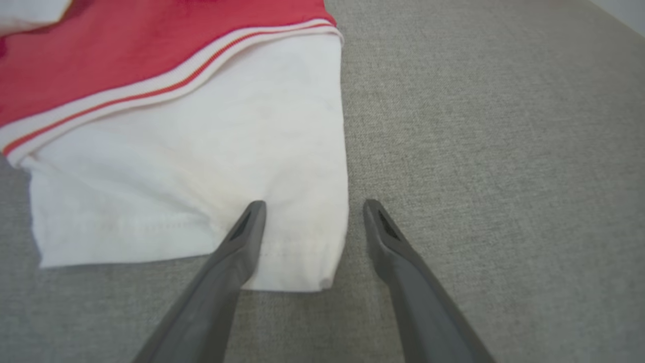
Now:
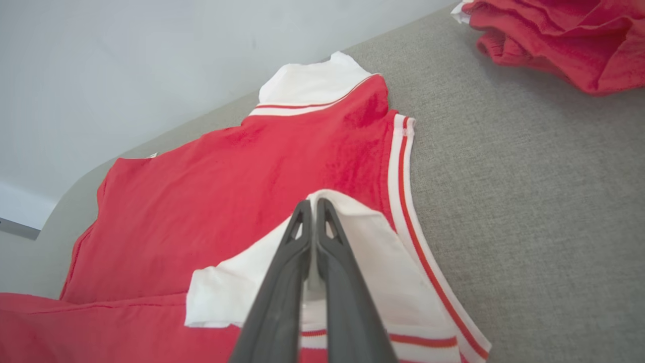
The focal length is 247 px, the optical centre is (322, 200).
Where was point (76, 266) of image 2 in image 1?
out of view
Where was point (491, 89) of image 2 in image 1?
out of view
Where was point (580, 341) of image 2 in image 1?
[429, 66]
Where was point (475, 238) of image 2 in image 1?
[354, 11]
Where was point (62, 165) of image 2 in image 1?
out of view
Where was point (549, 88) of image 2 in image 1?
out of view
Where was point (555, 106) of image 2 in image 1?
out of view
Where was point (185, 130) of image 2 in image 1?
out of view
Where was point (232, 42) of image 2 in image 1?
out of view
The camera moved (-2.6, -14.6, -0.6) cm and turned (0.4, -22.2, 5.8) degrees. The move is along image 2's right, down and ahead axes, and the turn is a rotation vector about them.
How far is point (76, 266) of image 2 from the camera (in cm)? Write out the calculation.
Same point in image 1: out of view, so can't triangulate
Estimated depth ≈ 31.0 cm
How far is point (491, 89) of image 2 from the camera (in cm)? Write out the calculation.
Same point in image 1: out of view, so can't triangulate
Estimated depth ≈ 19.0 cm
